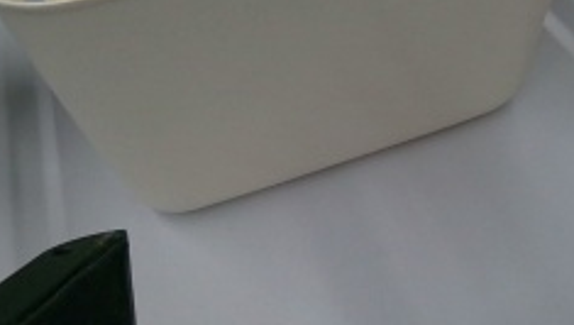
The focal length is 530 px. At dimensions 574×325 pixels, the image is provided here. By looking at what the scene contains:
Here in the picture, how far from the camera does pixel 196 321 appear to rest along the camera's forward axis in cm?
26.5

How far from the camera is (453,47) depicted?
0.257m

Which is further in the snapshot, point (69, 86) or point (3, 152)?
point (3, 152)

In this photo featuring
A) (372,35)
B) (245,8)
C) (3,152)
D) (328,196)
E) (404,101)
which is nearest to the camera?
(245,8)

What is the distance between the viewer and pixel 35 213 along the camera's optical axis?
0.319m

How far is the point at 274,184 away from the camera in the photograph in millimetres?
300

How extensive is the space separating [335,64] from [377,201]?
0.295ft

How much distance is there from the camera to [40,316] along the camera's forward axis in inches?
2.61

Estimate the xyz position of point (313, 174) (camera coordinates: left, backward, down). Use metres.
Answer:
(-0.016, -0.311, 0.007)

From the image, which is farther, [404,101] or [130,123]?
[404,101]

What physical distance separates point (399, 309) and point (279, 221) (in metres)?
0.082

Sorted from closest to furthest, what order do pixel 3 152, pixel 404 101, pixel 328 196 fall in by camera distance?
pixel 404 101 < pixel 328 196 < pixel 3 152

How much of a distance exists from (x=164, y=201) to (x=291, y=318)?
3.60 inches

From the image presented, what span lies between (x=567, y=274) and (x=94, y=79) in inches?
9.30

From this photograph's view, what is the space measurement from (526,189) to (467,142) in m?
0.045

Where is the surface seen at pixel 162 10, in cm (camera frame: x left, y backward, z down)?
(4.2, -19.3, -5.2)

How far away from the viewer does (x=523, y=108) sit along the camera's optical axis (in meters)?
0.323

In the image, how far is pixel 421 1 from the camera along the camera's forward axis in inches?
8.91

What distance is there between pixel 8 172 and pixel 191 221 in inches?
4.97

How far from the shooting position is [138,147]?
9.79 inches

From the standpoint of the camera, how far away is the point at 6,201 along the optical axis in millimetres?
328

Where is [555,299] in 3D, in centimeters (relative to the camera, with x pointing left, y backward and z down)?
(-13.3, -24.7, 6.8)

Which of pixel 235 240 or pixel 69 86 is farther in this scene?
pixel 235 240
